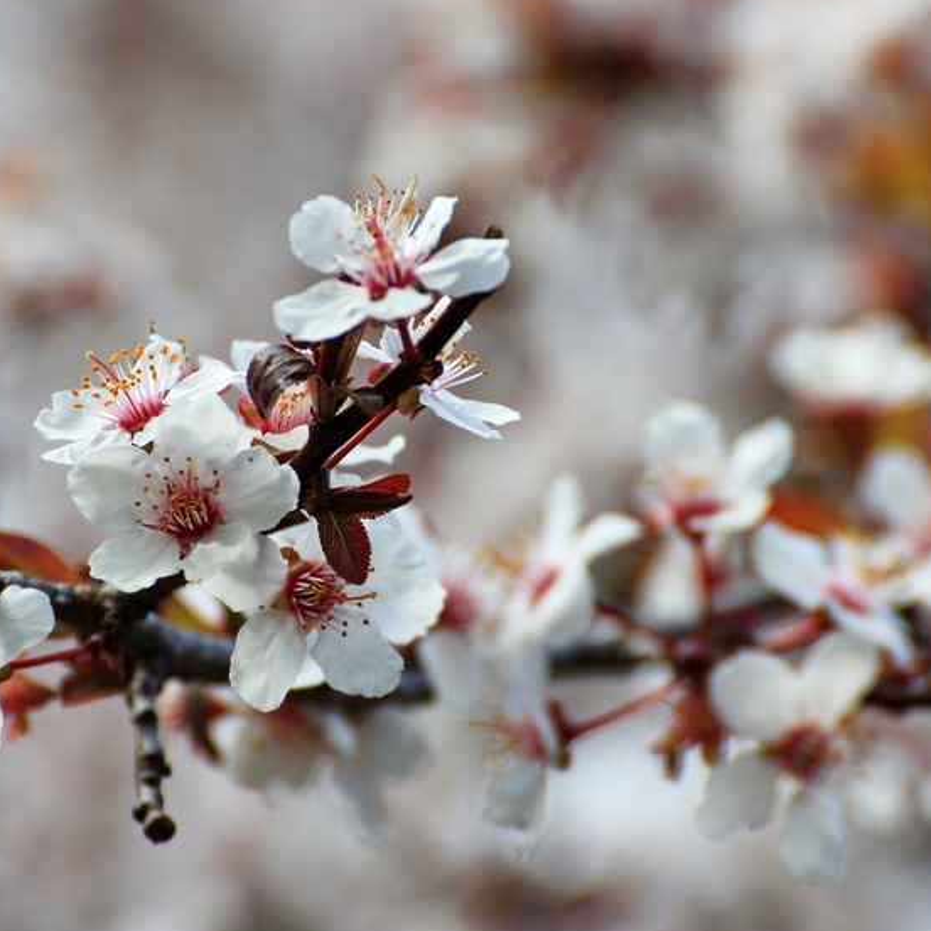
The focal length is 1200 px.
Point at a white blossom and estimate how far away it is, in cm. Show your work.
Location: (380, 262)
Edges: (272, 307), (506, 240)
Span in the image = sqrt((506 - 272)^2 + (307 - 240)^2) = 243 px
Physical span ≈ 2.2 cm
Distance = focal length * physical span / span in the image = 1200 * 2.2 / 243 = 10.9 cm
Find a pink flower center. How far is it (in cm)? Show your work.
Location: (130, 385)
Edges: (78, 407), (182, 361)
Span in the image = sqrt((182 - 78)^2 + (407 - 361)^2) = 114 px
Physical span ≈ 1.1 cm
Distance = focal length * physical span / span in the image = 1200 * 1.1 / 114 = 11.6 cm
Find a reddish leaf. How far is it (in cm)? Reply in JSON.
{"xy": [21, 555], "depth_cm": 12.8}
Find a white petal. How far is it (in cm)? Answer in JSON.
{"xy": [322, 311], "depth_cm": 10.6}
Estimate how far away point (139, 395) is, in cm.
11.8
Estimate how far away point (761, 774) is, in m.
0.145
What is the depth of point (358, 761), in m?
0.156
